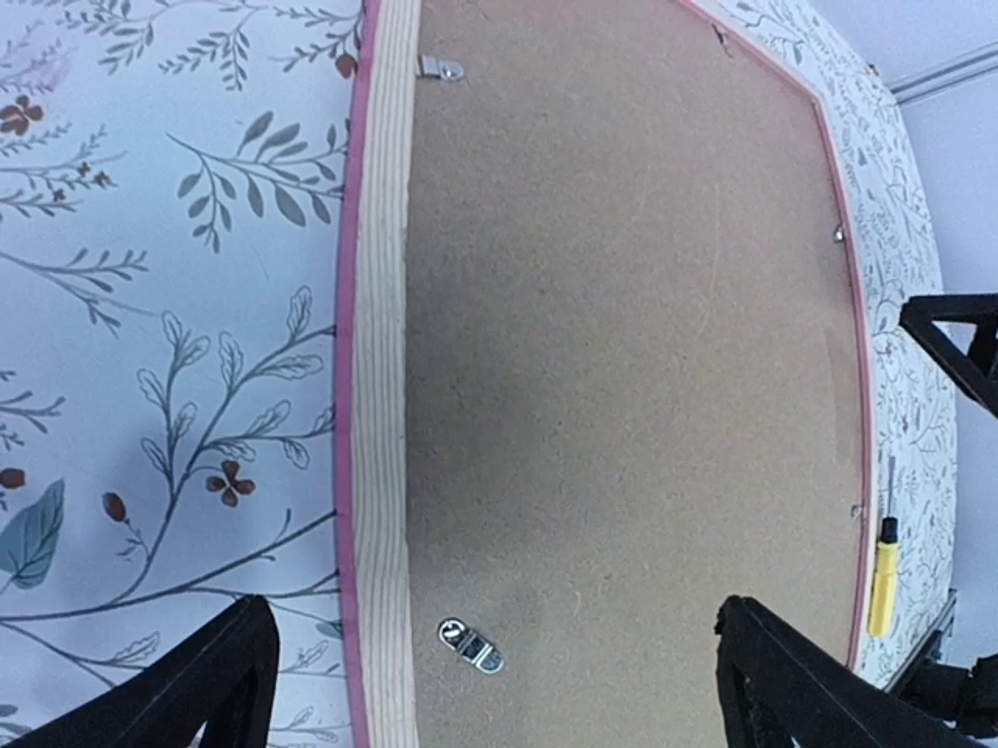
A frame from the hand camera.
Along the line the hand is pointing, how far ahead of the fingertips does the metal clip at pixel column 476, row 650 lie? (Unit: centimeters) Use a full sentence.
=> Looking down the gripper's axis, the fingertips are behind the metal clip at pixel column 476, row 650 by 2.9 cm.
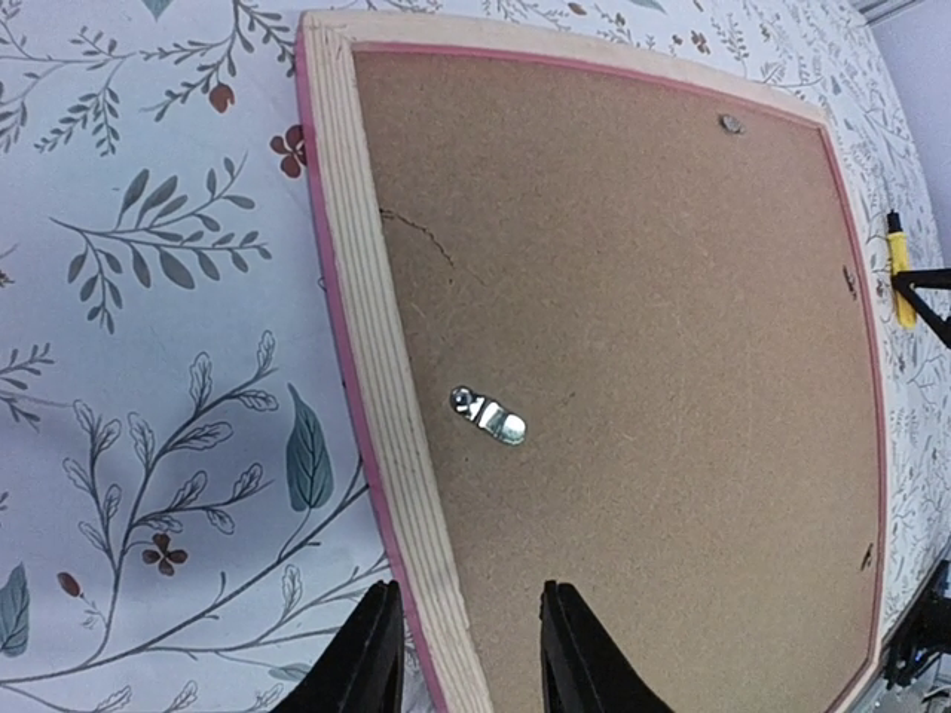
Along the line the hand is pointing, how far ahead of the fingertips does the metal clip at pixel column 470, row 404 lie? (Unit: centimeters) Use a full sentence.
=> Looking down the gripper's axis, the fingertips are behind the metal clip at pixel column 470, row 404 by 5.9 cm.
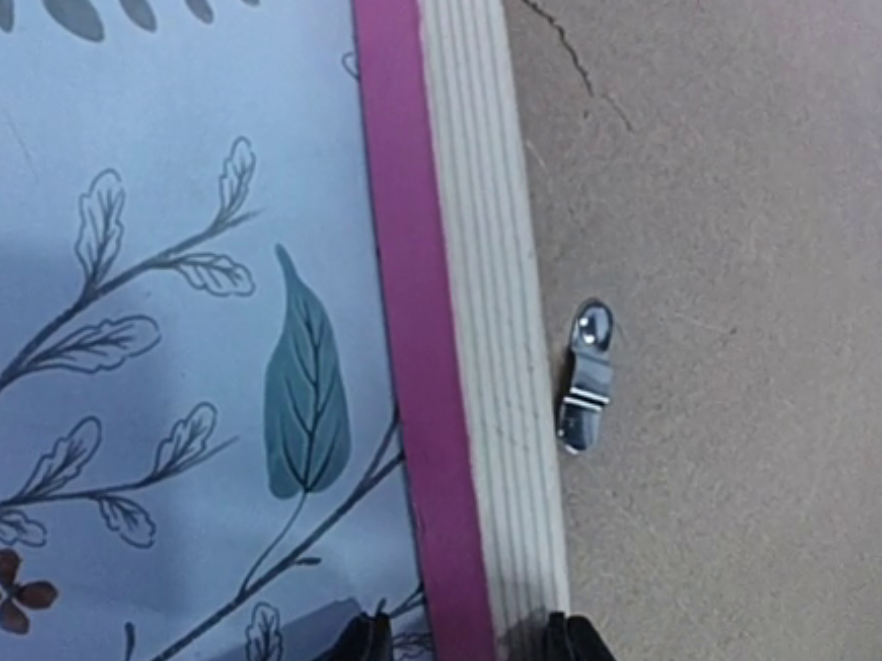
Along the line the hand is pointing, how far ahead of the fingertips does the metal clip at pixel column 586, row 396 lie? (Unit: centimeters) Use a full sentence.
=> Looking down the gripper's axis, the fingertips are behind the metal clip at pixel column 586, row 396 by 3.0 cm.
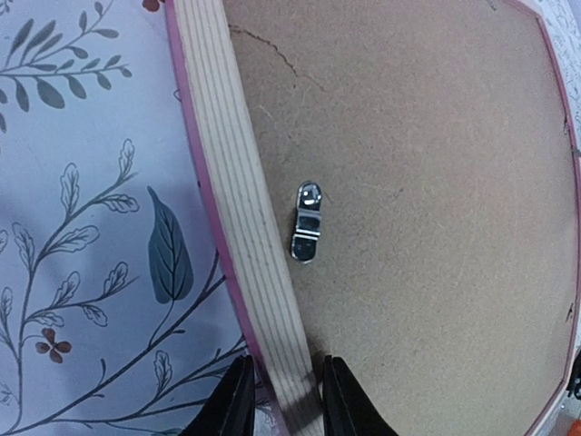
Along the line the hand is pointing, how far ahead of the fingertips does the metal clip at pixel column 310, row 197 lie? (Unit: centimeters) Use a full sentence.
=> Looking down the gripper's axis, the fingertips are behind the metal clip at pixel column 310, row 197 by 2.4 cm.
